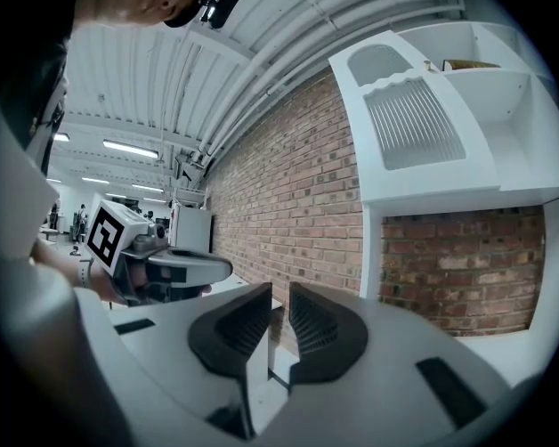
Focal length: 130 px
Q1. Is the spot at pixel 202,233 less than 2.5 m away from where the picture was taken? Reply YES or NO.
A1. YES.

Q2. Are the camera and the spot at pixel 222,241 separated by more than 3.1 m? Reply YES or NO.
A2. NO.

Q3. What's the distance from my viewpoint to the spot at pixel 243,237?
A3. Relative to the camera, the spot at pixel 243,237 sits at a depth of 1.3 m.

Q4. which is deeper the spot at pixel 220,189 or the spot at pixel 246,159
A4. As for the spot at pixel 220,189 and the spot at pixel 246,159, the farther away is the spot at pixel 220,189.

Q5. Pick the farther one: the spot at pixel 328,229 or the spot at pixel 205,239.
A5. As for the spot at pixel 328,229 and the spot at pixel 205,239, the farther away is the spot at pixel 205,239.

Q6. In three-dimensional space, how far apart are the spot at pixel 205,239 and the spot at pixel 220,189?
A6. The distance separating the spot at pixel 205,239 and the spot at pixel 220,189 is roughly 0.8 m.

